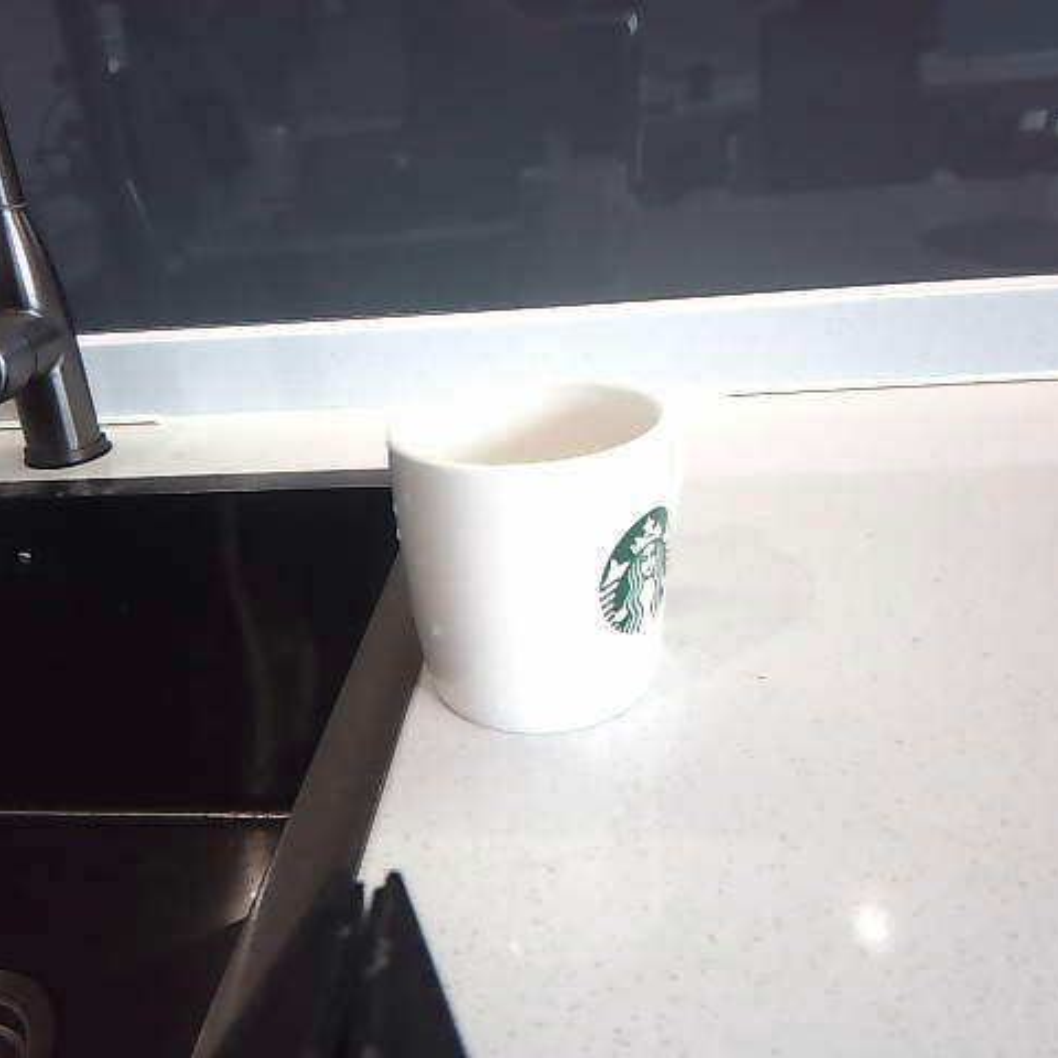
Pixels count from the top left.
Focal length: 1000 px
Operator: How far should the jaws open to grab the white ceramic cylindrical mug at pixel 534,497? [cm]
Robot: 7.8
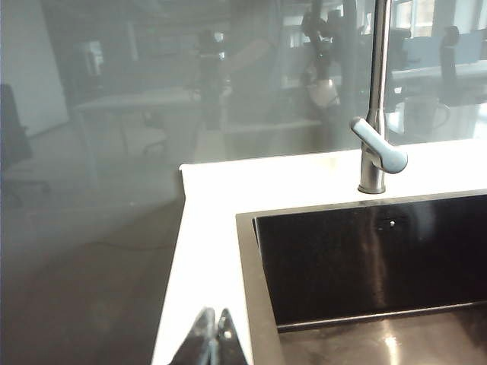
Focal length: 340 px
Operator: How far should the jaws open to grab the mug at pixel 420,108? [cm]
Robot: 8.9
